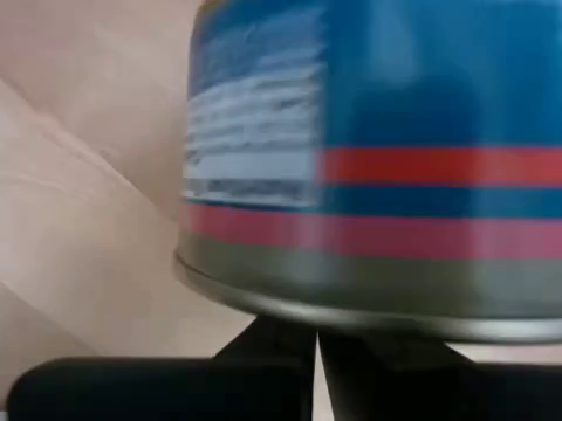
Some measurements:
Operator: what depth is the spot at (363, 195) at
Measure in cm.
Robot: It's about 6.0 cm away.
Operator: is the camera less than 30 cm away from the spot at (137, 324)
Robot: yes
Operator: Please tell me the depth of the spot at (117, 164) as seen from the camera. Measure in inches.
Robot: The camera is 4.2 in from the spot at (117, 164).
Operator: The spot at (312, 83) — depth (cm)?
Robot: That's 6.2 cm.
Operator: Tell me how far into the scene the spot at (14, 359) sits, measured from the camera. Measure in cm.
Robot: The spot at (14, 359) sits about 11.3 cm away.
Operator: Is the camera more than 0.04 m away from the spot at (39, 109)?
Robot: yes
